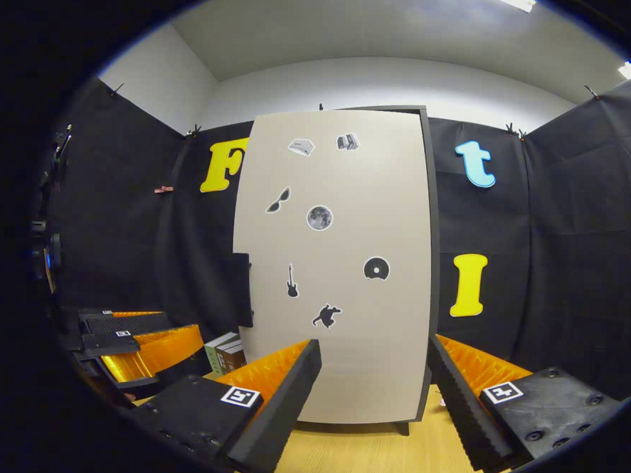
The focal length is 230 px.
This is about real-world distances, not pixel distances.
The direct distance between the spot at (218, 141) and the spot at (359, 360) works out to 126.5 cm.
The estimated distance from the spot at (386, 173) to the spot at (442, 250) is 54.9 cm.
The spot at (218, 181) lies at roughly 102.7 cm from the camera.
